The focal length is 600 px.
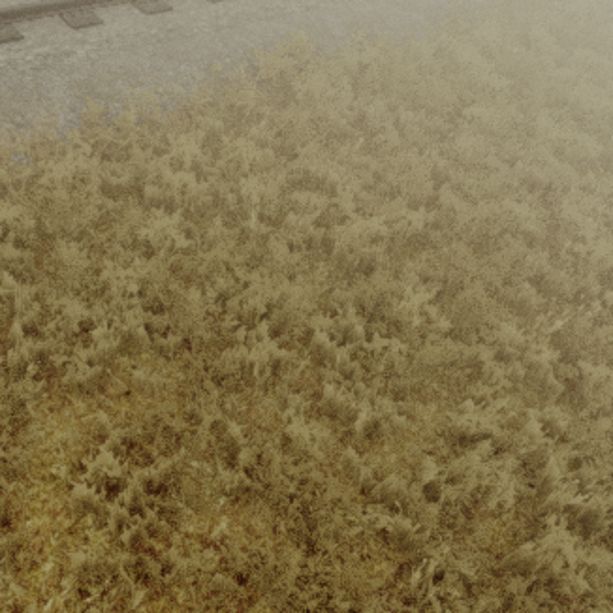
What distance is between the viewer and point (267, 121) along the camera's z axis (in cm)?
766

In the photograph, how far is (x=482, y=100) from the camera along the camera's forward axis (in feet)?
30.1

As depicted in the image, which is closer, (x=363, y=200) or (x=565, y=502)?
(x=565, y=502)

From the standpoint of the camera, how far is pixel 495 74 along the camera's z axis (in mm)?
9550

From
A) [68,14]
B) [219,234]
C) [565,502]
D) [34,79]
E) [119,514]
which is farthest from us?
[68,14]

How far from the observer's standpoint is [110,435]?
4763 mm

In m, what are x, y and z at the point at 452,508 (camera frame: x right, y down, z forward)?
(1.08, 1.56, 5.26)

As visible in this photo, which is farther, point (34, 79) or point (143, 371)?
point (34, 79)

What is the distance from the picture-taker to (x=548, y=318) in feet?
22.6

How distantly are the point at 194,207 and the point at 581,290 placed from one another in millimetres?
4403

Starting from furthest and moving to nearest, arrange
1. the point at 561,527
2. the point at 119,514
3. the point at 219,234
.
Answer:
the point at 219,234, the point at 561,527, the point at 119,514

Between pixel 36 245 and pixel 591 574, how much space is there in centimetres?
551

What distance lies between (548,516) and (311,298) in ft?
8.24

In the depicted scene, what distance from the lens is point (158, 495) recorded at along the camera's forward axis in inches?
187

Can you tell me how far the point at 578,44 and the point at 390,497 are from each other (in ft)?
35.1

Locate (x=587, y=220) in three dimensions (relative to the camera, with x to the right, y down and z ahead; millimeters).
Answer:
(3211, -1063, 7786)

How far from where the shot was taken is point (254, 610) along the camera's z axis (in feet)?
13.5

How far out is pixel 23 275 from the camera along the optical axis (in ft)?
18.3

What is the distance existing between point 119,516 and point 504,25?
35.0 ft

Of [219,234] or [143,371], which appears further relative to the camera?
[219,234]

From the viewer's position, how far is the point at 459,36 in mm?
11151

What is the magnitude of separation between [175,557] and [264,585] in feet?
2.24

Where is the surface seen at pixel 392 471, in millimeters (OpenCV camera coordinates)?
(648, 1336, 5394)
